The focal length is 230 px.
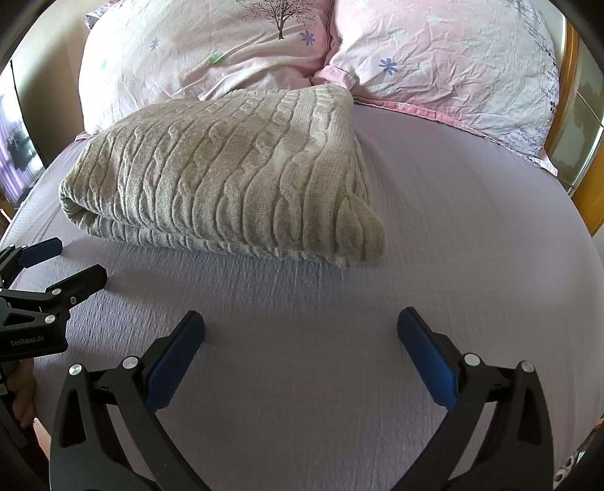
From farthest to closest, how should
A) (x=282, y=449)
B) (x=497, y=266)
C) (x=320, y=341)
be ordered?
(x=497, y=266) > (x=320, y=341) > (x=282, y=449)

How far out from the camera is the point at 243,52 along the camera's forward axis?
0.231m

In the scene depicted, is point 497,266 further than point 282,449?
Yes

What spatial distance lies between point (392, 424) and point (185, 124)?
0.178m

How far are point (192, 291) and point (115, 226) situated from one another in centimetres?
7.2

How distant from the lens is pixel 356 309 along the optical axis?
116 mm

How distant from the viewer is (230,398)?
0.088 meters

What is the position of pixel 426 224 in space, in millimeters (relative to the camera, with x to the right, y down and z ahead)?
(89, -18, 152)

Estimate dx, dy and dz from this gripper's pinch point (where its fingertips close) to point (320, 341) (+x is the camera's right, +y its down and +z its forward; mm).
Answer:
(7, 8, -23)

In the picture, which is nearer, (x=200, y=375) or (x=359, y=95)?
(x=200, y=375)

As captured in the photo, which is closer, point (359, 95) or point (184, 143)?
point (184, 143)

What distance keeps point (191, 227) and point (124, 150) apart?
0.067 m

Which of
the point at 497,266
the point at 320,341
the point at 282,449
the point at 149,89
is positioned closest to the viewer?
the point at 282,449

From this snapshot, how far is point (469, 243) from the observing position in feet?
0.466

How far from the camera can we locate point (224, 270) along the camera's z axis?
0.131 meters

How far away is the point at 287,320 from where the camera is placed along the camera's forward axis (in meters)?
0.113

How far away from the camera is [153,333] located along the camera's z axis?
105mm

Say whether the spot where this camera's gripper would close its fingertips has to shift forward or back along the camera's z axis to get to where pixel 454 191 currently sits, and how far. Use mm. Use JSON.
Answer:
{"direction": "forward", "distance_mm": 48}

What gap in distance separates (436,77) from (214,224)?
33.9 centimetres

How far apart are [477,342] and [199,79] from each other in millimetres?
425

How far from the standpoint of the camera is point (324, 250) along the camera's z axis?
90 mm

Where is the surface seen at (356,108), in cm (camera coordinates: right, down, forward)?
(7.5, -19.5, 27.8)

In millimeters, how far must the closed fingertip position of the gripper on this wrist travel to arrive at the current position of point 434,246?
96

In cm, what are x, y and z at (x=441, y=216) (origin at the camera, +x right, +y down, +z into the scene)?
(10.8, -2.5, 15.8)

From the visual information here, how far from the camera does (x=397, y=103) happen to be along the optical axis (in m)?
0.277

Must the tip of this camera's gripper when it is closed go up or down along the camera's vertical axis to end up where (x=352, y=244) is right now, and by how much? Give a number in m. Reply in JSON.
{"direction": "up", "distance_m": 0.038}

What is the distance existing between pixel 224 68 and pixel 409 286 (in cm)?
34.9
